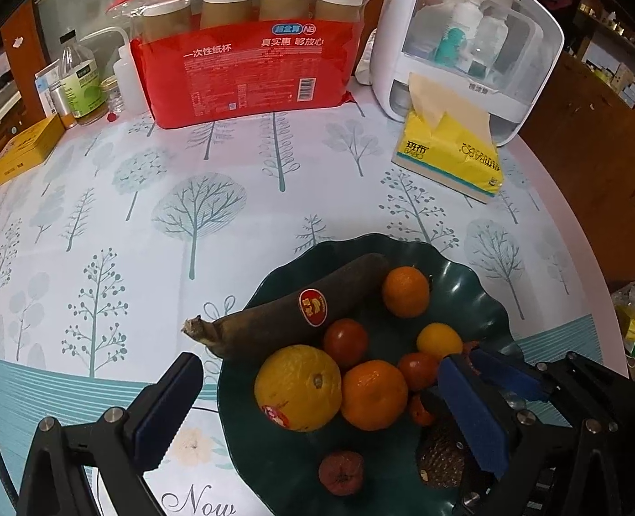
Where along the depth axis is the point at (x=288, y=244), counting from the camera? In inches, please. 9.7 inches
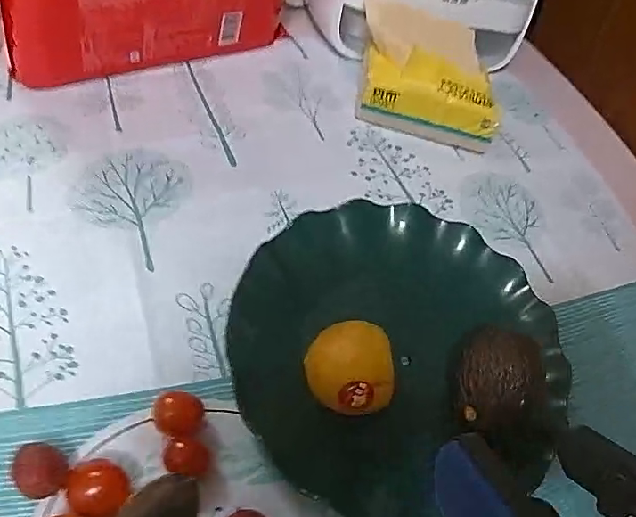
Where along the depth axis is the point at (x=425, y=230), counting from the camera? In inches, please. 16.3 inches
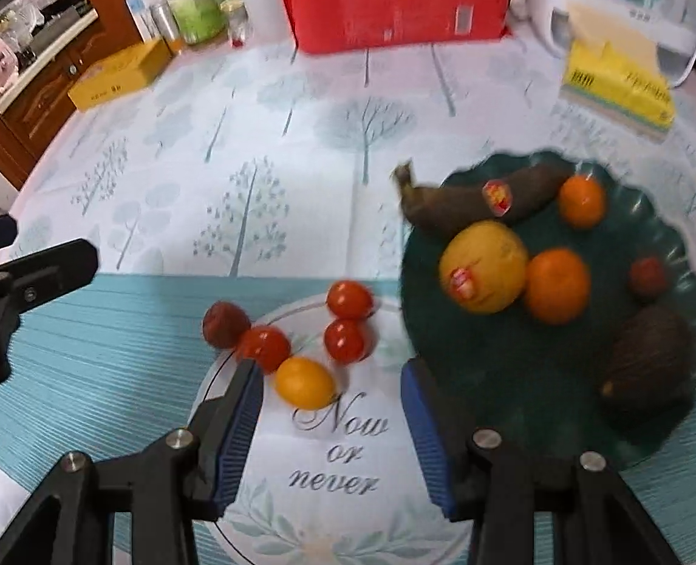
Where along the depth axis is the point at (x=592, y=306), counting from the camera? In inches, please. 8.5 inches
